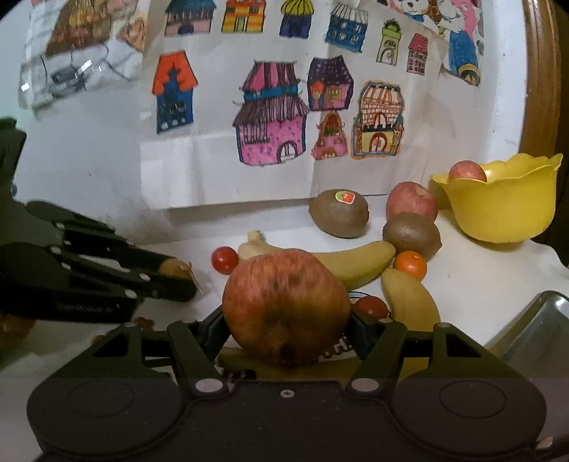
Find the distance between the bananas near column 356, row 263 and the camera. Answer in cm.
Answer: Around 21.3 centimeters.
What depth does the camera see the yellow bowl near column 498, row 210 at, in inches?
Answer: The depth is 9.4 inches.
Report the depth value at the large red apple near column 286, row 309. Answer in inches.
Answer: Close to 4.2 inches.
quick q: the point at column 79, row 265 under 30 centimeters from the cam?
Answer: yes
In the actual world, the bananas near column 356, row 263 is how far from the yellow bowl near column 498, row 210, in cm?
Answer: They're about 20.3 centimeters apart.
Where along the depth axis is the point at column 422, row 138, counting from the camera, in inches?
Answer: Looks like 12.8 inches.
